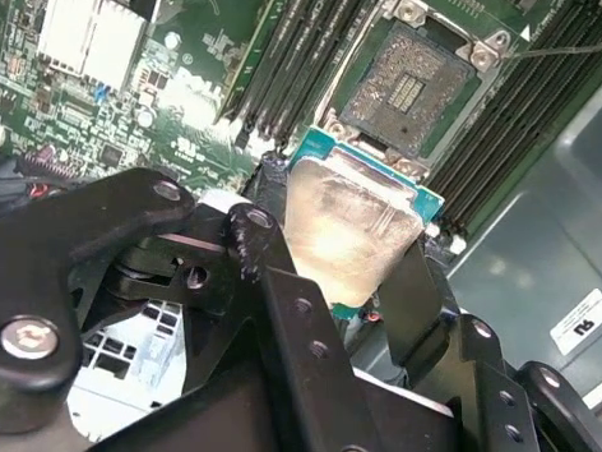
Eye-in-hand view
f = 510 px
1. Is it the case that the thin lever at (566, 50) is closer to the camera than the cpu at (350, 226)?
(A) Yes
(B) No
B
